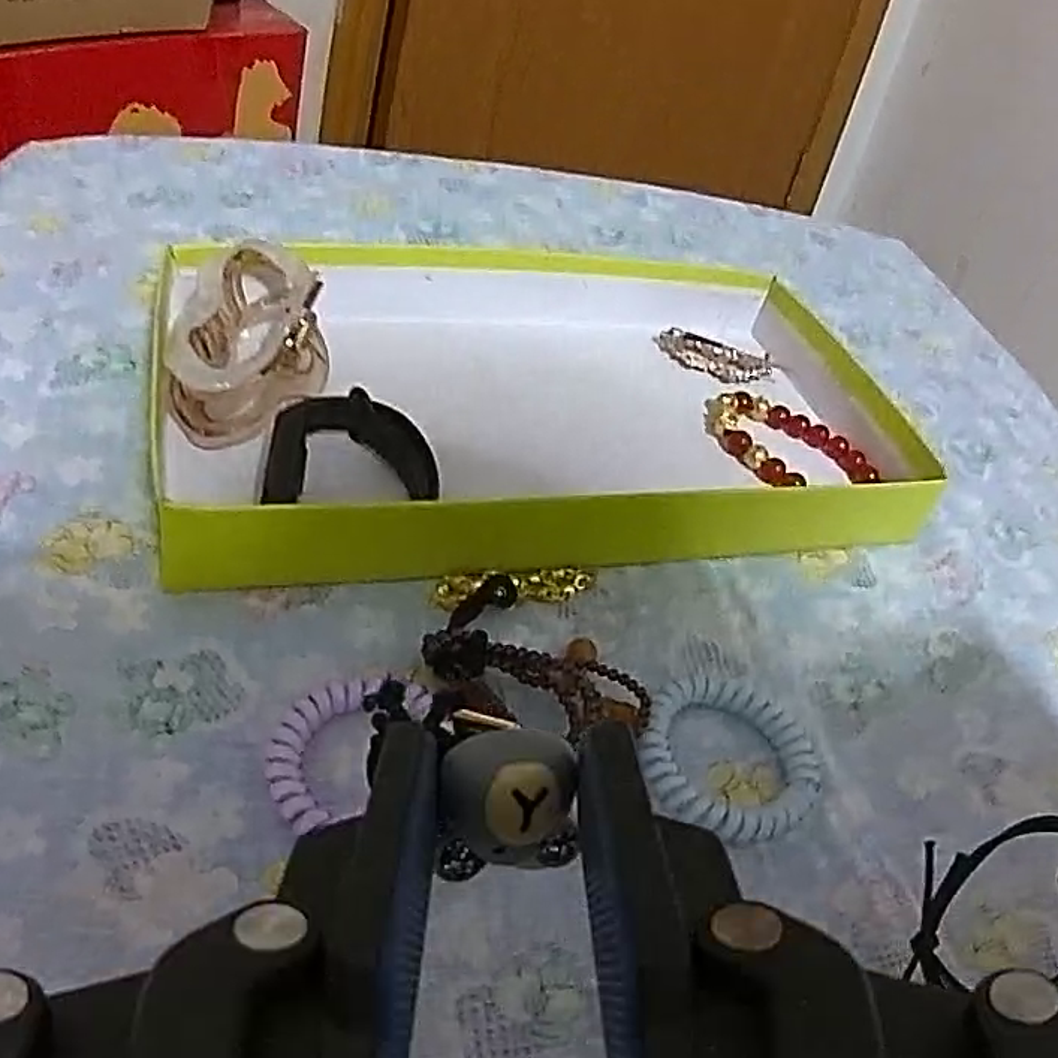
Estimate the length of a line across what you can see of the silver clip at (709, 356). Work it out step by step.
True size: about 5.2 cm
Edges: (655, 338), (766, 375)
Size in pixels = sqrt((766 - 655)^2 + (375 - 338)^2) = 117 px
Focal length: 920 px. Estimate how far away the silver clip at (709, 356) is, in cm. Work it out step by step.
Distance from the camera = focal length * true size / size in pixels = 920 * 5.2 / 117 = 40.9 cm
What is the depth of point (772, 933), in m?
0.07
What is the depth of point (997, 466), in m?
0.40
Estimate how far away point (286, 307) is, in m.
0.30
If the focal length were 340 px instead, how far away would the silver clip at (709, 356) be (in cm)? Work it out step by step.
Distance from the camera = focal length * true size / size in pixels = 340 * 5.2 / 117 = 15.1 cm
